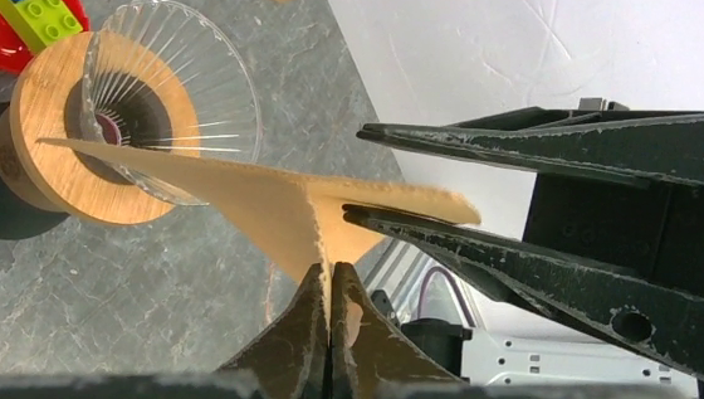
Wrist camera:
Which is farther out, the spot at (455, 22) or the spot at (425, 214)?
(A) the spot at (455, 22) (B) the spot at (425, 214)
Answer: (A) the spot at (455, 22)
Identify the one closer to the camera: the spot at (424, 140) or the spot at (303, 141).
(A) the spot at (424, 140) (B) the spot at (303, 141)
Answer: (A) the spot at (424, 140)
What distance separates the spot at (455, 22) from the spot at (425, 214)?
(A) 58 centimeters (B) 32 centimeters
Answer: (A) 58 centimeters
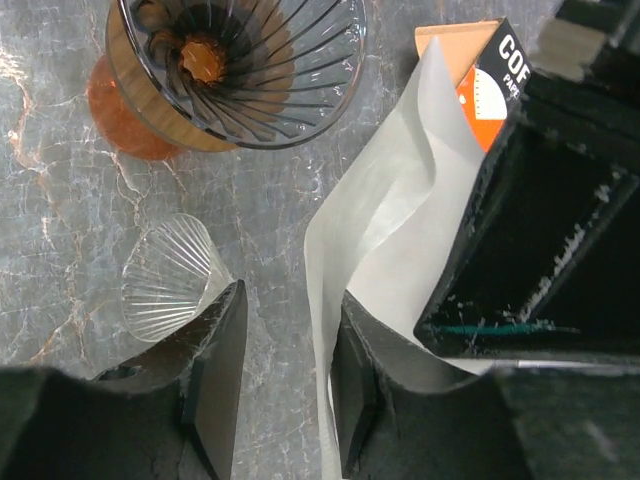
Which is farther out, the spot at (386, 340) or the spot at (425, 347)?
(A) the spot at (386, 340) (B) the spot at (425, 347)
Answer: (B) the spot at (425, 347)
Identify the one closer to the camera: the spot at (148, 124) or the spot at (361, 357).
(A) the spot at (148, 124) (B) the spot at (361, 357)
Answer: (B) the spot at (361, 357)
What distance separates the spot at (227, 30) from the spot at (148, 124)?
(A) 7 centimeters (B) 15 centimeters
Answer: (A) 7 centimeters
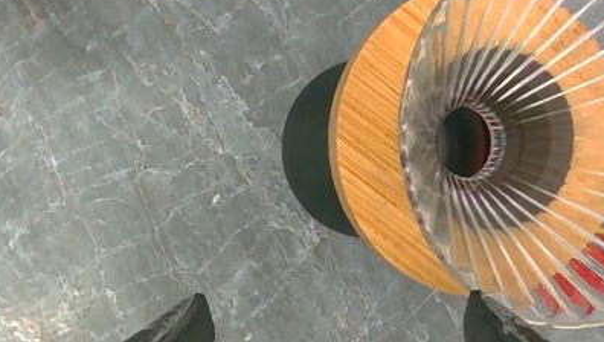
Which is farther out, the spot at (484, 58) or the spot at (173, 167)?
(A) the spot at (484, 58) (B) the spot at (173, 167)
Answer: (B) the spot at (173, 167)
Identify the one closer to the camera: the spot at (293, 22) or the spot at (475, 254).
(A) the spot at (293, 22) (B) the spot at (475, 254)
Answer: (B) the spot at (475, 254)
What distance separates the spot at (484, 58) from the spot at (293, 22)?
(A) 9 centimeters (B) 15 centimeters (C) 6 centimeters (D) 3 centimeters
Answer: (B) 15 centimeters
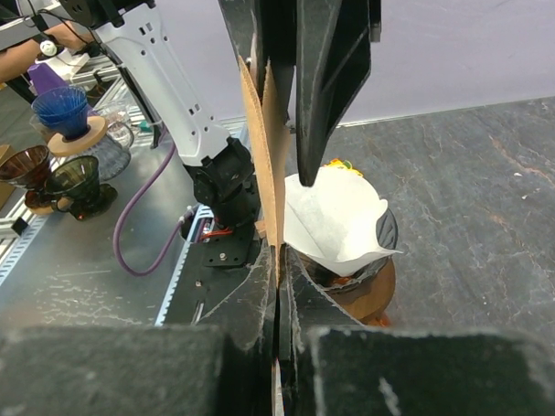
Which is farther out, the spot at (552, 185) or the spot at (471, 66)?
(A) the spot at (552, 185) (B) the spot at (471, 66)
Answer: (B) the spot at (471, 66)
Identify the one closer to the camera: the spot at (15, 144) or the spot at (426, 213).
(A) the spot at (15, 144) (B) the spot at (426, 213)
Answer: (B) the spot at (426, 213)
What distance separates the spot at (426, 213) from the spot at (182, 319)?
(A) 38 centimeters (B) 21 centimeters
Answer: (A) 38 centimeters
